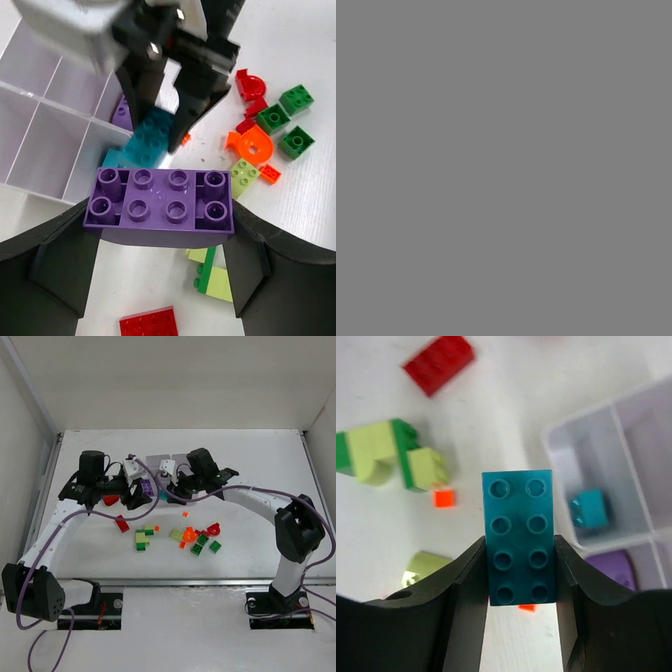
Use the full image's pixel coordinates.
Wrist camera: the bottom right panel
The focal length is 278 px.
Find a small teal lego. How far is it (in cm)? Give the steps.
Pixel: (591, 509)
Endpoints: (585, 490), (591, 529)
Apparent span = √((591 - 585)² + (529 - 490)²) = 39 px
Physical span ≈ 3.3 cm
Depth = focal length · physical span / apparent span = 278 · 3.3 / 39 = 23.5 cm
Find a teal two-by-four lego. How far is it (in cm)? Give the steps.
Pixel: (519, 535)
Endpoints: (516, 471), (523, 603)
Apparent span = √((523 - 516)² + (603 - 471)²) = 132 px
Physical span ≈ 6.1 cm
Depth = focal length · physical span / apparent span = 278 · 6.1 / 132 = 12.8 cm
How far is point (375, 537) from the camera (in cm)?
26.3
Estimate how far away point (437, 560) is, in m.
0.26
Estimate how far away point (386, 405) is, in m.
0.27
